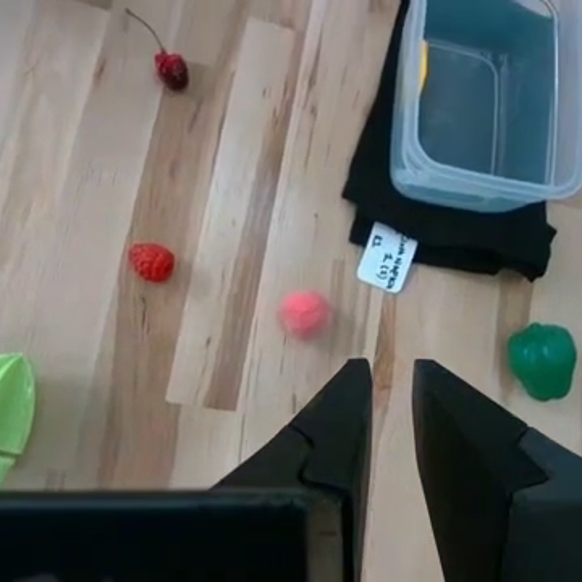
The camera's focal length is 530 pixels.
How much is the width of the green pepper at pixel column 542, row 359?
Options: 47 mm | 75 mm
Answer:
47 mm
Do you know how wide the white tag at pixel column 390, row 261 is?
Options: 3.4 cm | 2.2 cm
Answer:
3.4 cm
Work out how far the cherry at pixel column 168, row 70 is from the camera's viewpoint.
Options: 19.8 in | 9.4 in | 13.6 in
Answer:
13.6 in
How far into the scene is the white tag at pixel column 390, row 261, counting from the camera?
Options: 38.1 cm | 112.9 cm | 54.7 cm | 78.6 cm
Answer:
38.1 cm
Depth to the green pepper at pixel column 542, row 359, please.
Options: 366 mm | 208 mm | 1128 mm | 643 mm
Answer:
366 mm
